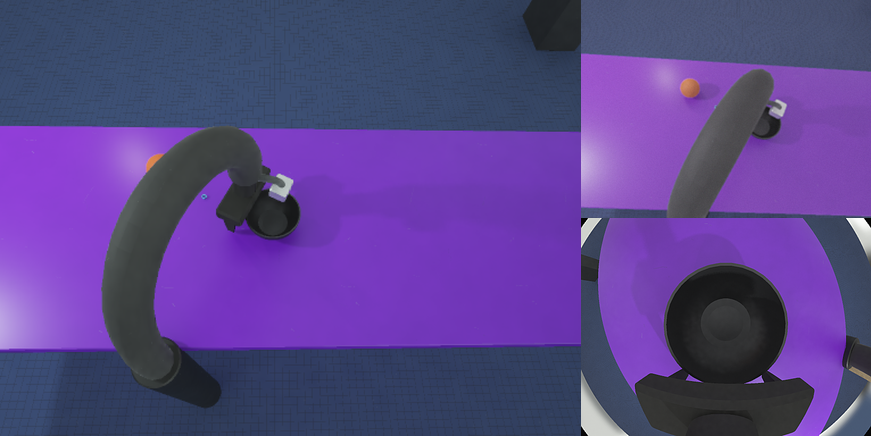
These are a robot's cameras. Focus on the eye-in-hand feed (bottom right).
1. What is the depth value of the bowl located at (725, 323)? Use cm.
~14 cm
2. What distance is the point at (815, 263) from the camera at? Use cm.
~13 cm
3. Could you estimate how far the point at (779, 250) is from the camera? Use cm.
~13 cm
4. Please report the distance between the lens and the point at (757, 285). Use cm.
~10 cm
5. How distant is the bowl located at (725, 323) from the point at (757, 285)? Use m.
~0.06 m
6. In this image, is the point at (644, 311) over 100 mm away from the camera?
Yes
